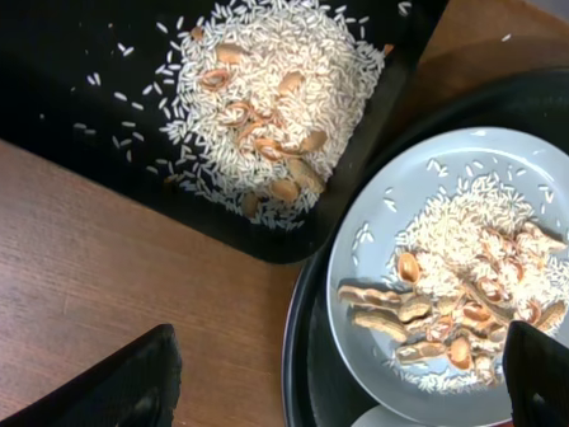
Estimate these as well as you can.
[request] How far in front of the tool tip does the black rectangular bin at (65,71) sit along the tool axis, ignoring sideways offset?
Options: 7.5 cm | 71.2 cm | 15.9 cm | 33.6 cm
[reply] 15.9 cm
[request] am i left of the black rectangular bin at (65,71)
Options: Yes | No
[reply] No
